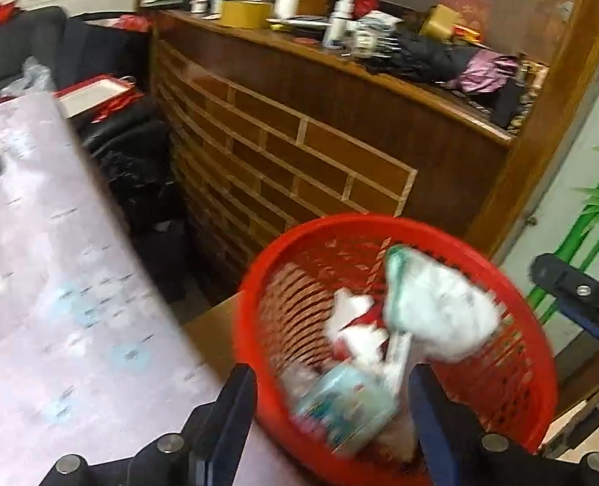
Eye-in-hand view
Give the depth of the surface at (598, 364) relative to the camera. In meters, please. 0.343 m.
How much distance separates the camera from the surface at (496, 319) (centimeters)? 24.3 cm.
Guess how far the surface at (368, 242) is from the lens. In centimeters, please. 28.5 cm.
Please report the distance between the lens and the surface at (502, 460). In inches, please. 2.3 in.
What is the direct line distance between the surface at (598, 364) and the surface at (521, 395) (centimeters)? 29.2 cm.
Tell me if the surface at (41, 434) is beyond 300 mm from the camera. No.
